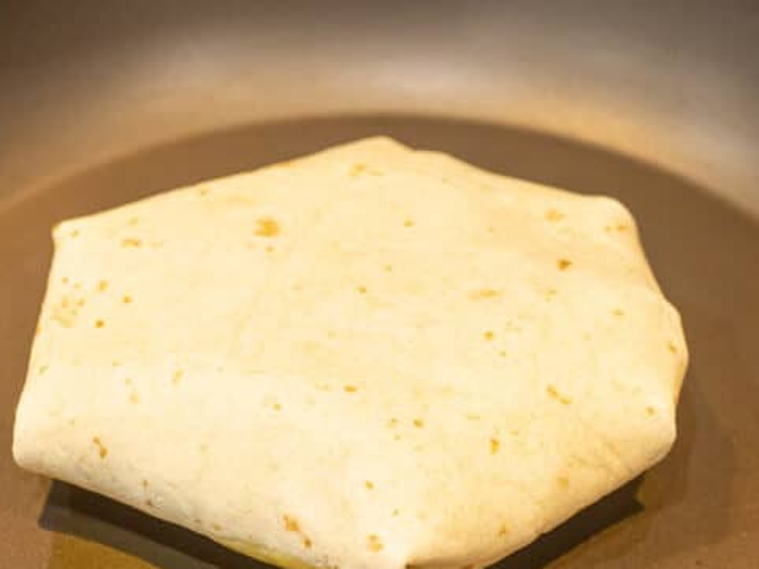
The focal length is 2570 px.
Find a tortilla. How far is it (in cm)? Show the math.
Location: (354, 363)
Endpoints: (29, 368), (685, 363)
Size in pixels = sqrt((685 - 29)^2 + (368 - 363)^2) = 656 px
Actual size ≈ 15.0 cm
Distance from the camera = focal length * actual size / size in pixels = 2570 * 15.0 / 656 = 58.8 cm
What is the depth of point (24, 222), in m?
0.684
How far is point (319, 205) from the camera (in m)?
0.629
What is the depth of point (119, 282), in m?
0.609
